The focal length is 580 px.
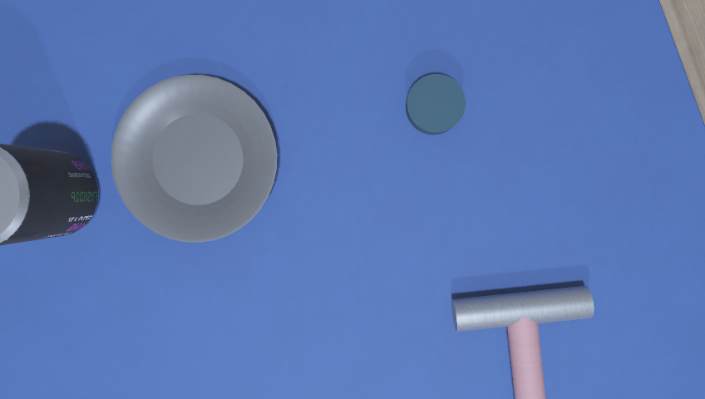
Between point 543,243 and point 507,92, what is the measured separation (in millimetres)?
131

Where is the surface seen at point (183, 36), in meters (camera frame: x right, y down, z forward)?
(-0.146, -0.141, 0.499)

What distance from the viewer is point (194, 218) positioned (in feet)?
1.611

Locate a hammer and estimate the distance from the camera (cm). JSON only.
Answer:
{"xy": [524, 326], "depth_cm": 46.8}

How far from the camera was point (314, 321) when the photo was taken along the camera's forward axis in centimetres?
50.0

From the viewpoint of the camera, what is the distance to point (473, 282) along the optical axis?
0.494m

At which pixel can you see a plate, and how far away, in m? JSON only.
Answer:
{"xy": [194, 158], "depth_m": 0.496}

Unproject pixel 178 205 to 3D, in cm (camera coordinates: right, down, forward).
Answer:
(-14.9, 0.5, 49.5)

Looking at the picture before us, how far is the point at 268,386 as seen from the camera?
0.502m

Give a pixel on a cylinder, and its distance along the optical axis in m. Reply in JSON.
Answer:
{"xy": [435, 104], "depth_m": 0.471}

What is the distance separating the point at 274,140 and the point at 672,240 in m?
0.344

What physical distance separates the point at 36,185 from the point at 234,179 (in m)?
0.151

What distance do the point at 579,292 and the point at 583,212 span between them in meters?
0.068

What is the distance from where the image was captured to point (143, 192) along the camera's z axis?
1.612 ft

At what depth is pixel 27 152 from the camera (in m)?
0.423

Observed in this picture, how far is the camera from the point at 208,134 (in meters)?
0.496

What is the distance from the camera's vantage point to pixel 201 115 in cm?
49.5
